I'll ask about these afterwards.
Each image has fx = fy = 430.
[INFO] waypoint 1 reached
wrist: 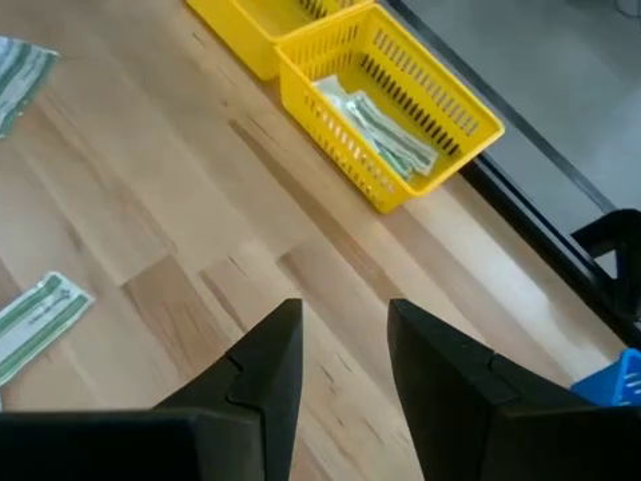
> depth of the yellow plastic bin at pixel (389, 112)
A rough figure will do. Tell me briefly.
Somewhere near 38 centimeters.
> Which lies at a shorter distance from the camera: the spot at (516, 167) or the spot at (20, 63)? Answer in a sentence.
Pretty sure it's the spot at (20, 63).
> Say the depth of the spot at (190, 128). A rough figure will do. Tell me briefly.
Depth: 33 centimeters.
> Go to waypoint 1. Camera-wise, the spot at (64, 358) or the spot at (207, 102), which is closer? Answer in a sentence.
That would be the spot at (64, 358).
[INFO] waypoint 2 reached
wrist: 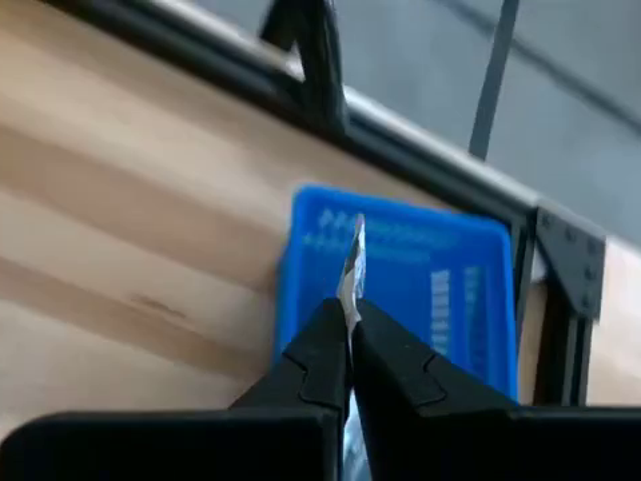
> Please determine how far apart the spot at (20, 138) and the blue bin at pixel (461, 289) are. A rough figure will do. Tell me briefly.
approx 23 centimeters
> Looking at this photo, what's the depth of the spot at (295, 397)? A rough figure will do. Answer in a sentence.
It's about 6 centimeters away.
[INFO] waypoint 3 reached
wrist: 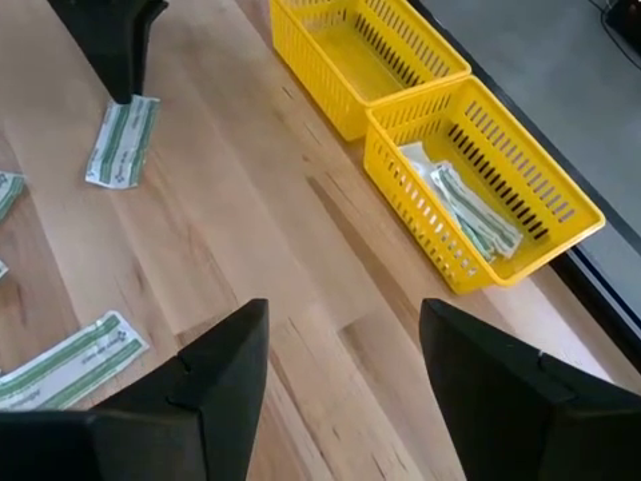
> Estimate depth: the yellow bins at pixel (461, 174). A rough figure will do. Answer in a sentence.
The camera is 36 centimeters from the yellow bins at pixel (461, 174).
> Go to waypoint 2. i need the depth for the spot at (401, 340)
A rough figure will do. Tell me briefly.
8 centimeters from the camera.
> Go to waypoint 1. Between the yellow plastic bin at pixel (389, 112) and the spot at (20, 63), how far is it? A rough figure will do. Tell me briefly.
Somewhere around 29 centimeters.
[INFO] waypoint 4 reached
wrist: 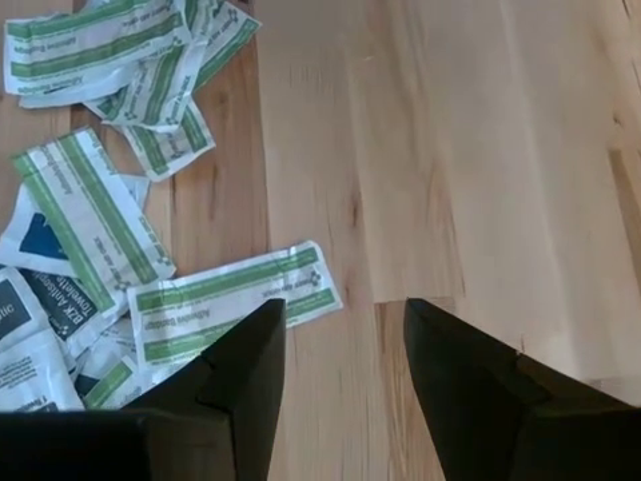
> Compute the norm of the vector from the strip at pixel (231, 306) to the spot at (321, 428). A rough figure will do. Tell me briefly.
~6 centimeters
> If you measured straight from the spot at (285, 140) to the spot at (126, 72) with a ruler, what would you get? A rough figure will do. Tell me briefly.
About 8 centimeters, straight-line.
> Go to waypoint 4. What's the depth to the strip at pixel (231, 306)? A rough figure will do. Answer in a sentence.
I'd say 19 centimeters.
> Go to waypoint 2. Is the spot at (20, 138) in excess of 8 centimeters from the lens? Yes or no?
yes
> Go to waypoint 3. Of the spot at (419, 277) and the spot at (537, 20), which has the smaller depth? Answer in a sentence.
The spot at (419, 277) is closer to the camera.
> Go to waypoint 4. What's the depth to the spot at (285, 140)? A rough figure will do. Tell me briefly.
21 centimeters from the camera.
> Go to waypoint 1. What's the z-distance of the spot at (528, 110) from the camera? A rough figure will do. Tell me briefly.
Close to 177 centimeters.
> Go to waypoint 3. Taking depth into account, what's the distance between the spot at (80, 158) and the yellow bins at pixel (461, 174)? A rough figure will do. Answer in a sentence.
I get 29 centimeters.
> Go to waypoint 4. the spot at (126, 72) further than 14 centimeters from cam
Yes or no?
yes
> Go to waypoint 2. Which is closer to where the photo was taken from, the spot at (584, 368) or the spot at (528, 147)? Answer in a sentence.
The spot at (584, 368) is closest.
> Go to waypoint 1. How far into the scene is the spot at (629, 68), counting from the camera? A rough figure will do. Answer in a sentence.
The camera is 208 centimeters from the spot at (629, 68).
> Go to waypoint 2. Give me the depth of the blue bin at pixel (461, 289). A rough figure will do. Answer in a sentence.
The blue bin at pixel (461, 289) sits about 23 centimeters away.
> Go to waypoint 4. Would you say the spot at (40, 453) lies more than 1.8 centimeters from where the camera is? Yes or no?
yes
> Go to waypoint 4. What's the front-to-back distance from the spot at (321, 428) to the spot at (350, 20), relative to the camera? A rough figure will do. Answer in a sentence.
It's 4 centimeters deeper.
